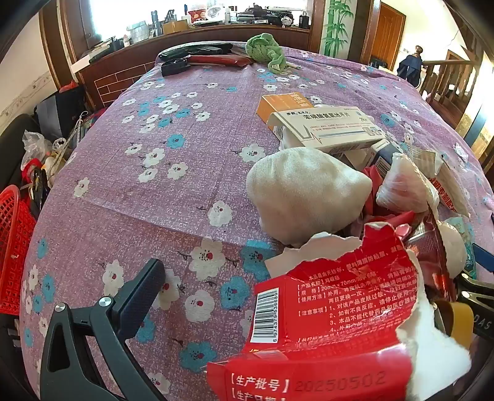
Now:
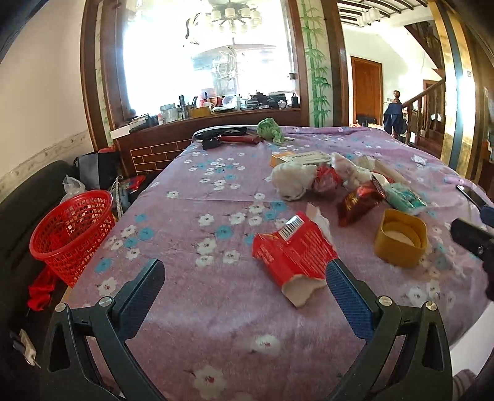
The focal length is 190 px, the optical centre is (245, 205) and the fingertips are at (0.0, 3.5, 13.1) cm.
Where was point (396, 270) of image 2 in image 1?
out of view
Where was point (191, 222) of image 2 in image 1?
[93, 276]
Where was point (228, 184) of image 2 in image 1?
[165, 165]
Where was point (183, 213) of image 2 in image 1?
[86, 247]
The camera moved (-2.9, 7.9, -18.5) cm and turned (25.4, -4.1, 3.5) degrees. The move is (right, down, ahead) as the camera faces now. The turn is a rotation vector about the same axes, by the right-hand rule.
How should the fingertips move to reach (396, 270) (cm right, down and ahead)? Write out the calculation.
Same point in image 1: out of view, so can't triangulate
Depth ≈ 14.4 cm
Right of the camera ≈ 15.9 cm
Down from the camera ≈ 6.9 cm
Offset = (right, down, depth) - fingertips = (15.9, 6.9, 14.4) - (0.0, 3.5, 13.1) = (15.9, 3.4, 1.3) cm
Between the fingers? no
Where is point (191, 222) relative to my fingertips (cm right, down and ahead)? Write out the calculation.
Same point in image 1: (93, 276)
Lens distortion: too large to triangulate
Depth ≈ 25.9 cm
Right of the camera ≈ -7.6 cm
Down from the camera ≈ 2.4 cm
Offset = (right, down, depth) - fingertips = (-7.6, 2.4, 25.9) - (0.0, 3.5, 13.1) = (-7.6, -1.1, 12.8) cm
Between the fingers? no
